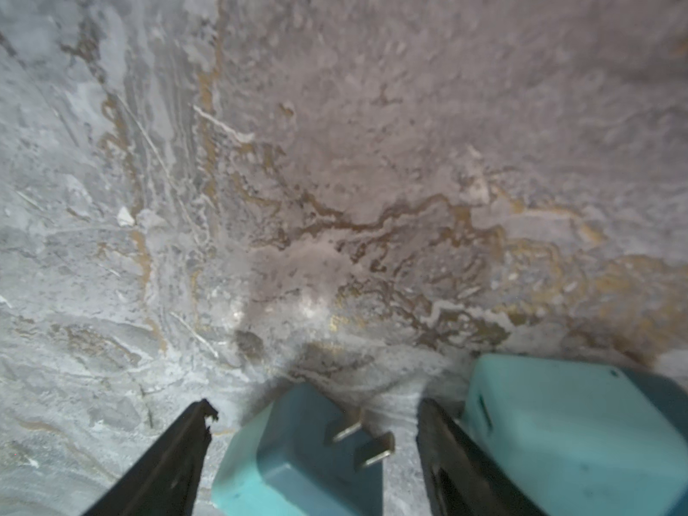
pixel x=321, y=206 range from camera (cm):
8
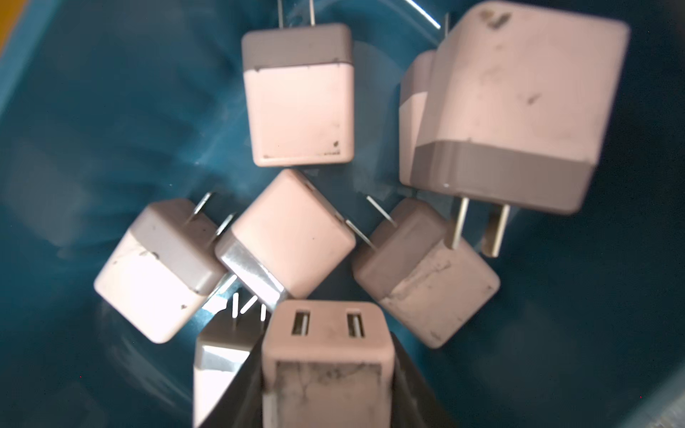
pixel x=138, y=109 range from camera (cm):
9
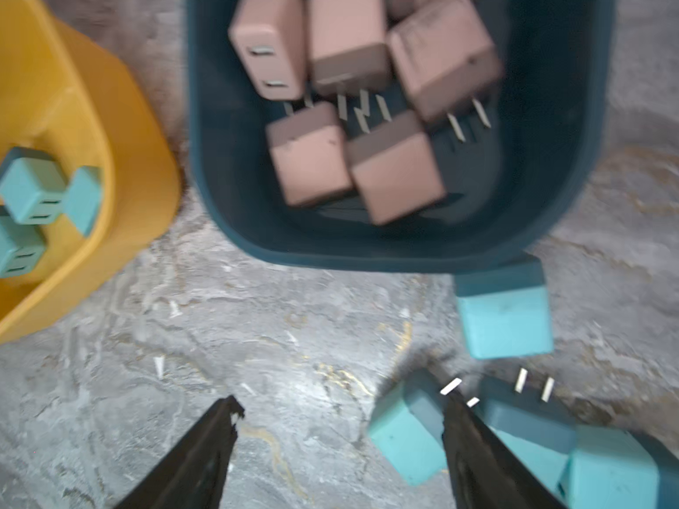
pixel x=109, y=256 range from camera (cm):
20
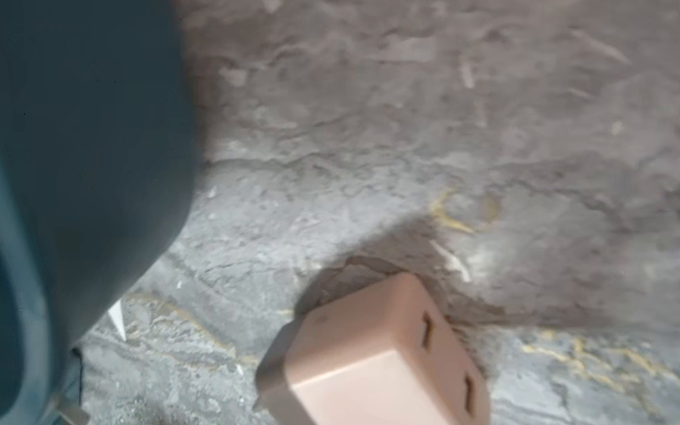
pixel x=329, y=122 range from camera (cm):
11
